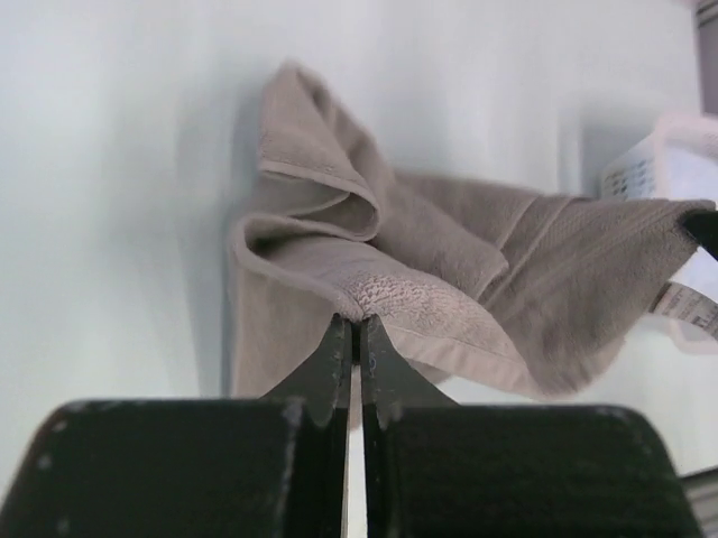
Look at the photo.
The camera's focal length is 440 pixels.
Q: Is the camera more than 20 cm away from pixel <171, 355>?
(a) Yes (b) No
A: a
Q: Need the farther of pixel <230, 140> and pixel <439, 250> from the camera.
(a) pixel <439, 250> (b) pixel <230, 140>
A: b
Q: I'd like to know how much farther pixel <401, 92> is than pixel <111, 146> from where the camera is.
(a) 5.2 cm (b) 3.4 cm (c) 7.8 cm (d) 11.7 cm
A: d
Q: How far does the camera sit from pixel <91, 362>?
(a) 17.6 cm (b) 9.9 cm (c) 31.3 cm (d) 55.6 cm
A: c
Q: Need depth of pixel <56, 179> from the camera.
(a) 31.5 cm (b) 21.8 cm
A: a
